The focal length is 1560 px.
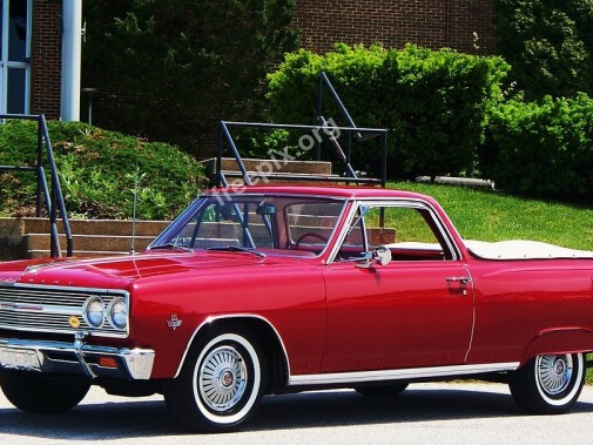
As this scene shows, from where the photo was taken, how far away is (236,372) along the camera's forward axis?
10.2 m

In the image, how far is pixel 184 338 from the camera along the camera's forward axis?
9790 millimetres

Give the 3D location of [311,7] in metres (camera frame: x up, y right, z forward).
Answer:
(4.82, 0.34, 34.90)

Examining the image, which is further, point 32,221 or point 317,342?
point 32,221

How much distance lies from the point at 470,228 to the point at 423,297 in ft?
36.7

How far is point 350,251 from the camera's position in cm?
1106

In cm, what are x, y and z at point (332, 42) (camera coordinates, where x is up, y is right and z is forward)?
(404, 82, 3497)

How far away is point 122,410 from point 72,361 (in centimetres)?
183

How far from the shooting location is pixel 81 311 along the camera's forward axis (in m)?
9.79

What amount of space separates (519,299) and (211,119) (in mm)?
20258

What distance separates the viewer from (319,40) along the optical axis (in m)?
34.8

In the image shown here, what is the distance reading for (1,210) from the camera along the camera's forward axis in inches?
773

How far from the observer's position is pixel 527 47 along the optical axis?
33.9 m

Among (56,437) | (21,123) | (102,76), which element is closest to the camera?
(56,437)

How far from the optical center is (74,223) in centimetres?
1849

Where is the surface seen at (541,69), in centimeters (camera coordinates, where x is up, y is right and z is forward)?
(332, 533, 3376)

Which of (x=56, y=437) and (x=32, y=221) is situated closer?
(x=56, y=437)

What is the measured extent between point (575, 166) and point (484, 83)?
203cm

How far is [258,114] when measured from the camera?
31.0 metres

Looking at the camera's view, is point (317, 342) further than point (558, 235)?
No

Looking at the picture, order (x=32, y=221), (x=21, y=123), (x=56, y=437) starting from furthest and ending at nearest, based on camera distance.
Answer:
1. (x=21, y=123)
2. (x=32, y=221)
3. (x=56, y=437)

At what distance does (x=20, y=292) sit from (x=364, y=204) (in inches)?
104

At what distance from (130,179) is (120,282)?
1076 centimetres
